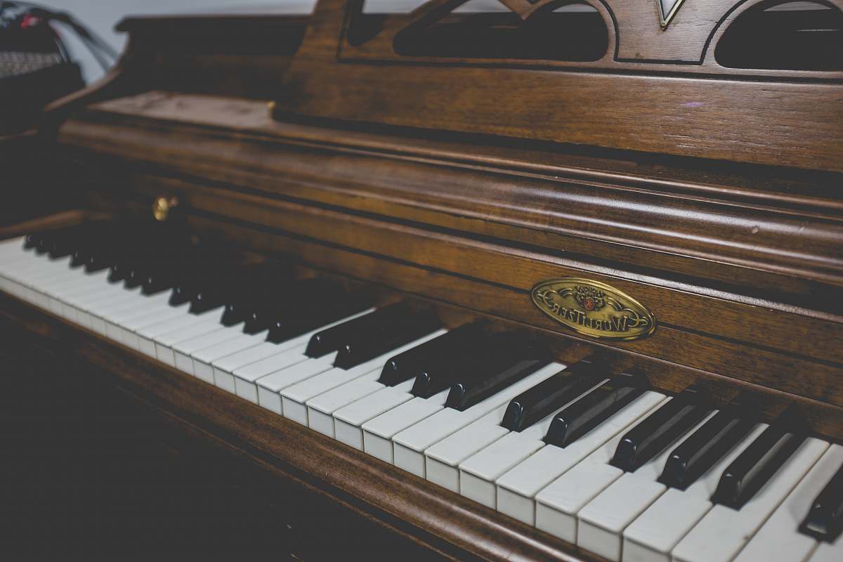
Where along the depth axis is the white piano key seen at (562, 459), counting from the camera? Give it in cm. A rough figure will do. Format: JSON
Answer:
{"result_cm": 56}
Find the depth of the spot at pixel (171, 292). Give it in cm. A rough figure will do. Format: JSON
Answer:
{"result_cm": 83}
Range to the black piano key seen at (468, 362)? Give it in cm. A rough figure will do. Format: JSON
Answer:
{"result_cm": 64}
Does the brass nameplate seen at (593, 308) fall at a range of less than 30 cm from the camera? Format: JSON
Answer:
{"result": false}
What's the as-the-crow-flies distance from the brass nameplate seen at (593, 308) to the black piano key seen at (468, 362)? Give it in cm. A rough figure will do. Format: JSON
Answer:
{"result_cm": 8}
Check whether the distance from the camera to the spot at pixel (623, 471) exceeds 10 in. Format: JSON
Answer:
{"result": true}
